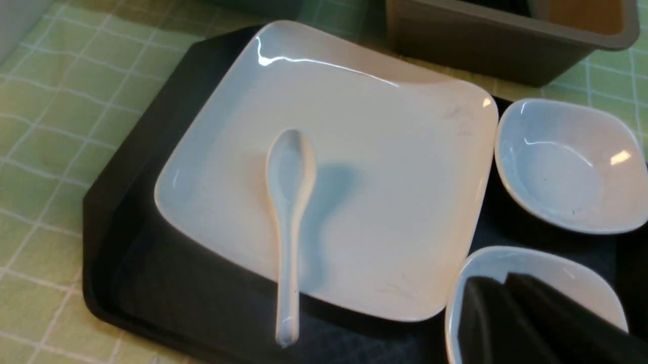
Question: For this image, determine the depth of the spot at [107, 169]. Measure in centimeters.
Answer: About 34.9 cm from the camera.

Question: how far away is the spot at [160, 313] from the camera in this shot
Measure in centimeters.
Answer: Roughly 32.9 cm from the viewpoint.

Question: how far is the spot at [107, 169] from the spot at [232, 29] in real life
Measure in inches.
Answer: I get 7.9 in.

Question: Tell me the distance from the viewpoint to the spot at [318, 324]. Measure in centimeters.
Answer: I'd say 33.3 cm.

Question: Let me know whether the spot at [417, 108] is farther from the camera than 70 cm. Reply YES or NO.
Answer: NO

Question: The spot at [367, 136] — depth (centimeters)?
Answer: It's roughly 41.4 cm from the lens.

